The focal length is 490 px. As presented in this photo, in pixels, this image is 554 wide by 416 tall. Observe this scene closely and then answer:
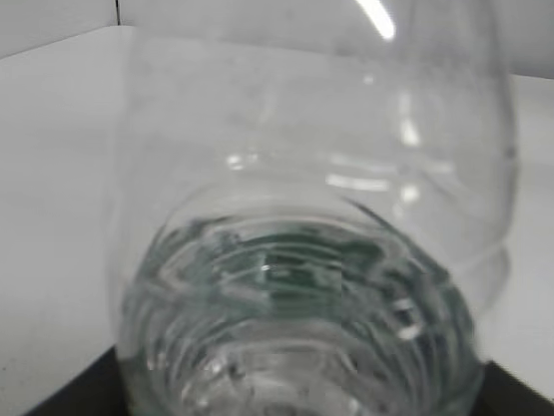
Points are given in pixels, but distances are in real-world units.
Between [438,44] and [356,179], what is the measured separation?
0.290 m

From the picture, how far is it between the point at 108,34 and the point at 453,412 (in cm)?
60.2

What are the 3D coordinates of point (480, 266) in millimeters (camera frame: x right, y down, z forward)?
(104, 30, 252)

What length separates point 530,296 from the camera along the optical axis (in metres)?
0.234

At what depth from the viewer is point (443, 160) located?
0.364 meters

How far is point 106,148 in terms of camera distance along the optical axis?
33.4 cm

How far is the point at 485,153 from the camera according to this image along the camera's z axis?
0.378 m

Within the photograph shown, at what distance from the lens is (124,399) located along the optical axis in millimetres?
83

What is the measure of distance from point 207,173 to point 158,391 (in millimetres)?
226

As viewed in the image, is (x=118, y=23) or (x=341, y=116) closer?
(x=341, y=116)

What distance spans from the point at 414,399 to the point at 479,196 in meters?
0.241

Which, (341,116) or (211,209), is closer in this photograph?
(211,209)

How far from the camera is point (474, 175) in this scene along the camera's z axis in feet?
1.131

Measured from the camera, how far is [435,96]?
0.475 m

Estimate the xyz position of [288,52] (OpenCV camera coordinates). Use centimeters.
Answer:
(1.3, -17.2, 53.7)

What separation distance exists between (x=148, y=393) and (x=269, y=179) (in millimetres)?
230

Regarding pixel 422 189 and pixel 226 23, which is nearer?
pixel 422 189

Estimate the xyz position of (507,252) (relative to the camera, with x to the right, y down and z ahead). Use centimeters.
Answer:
(12.2, 2.4, 26.2)

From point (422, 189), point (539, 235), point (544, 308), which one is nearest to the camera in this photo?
point (544, 308)

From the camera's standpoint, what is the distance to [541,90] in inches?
20.31

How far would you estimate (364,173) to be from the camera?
0.337 meters

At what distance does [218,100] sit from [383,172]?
16.6 centimetres

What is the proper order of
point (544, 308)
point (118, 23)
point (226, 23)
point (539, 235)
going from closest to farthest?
point (544, 308)
point (539, 235)
point (226, 23)
point (118, 23)
